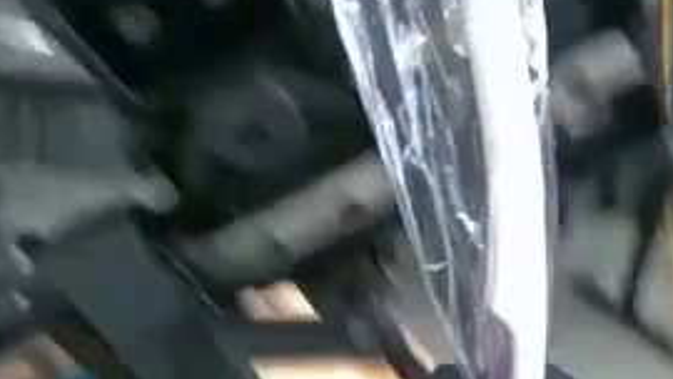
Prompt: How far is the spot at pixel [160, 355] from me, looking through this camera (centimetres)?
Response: 16.1

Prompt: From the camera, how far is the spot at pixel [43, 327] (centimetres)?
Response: 17.9

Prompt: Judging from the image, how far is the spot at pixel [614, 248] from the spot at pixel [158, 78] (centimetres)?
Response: 367.3

